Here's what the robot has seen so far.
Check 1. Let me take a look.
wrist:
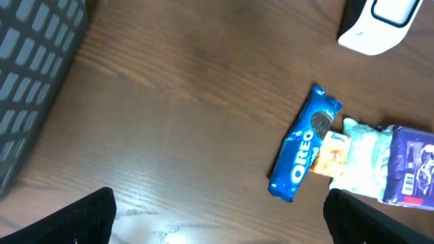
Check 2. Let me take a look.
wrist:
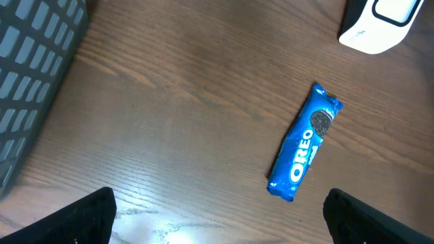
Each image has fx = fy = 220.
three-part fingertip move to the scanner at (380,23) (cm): right by 25, up by 6, forward by 31
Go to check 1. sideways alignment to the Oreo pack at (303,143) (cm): right by 13
